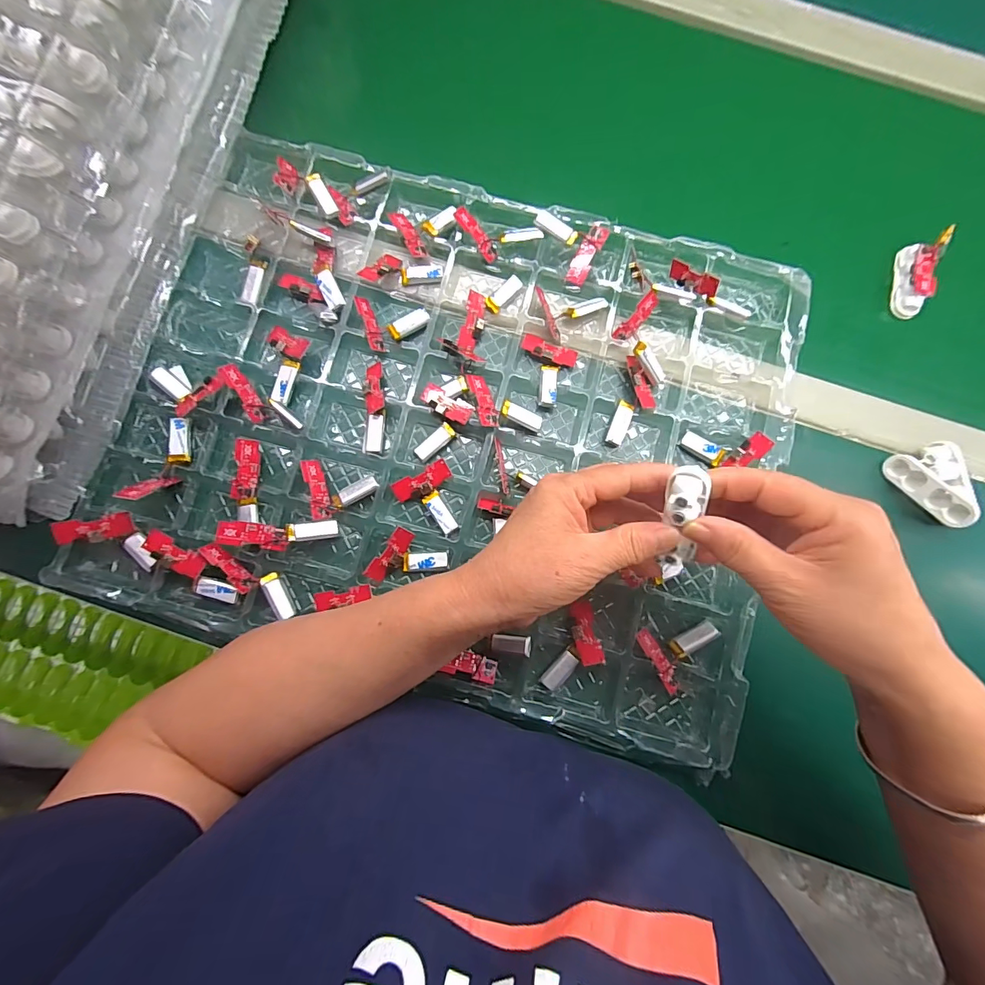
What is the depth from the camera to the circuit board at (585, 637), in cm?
30.9
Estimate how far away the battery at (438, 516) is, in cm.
32.4
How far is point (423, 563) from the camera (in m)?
0.32
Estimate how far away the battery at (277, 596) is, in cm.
30.6
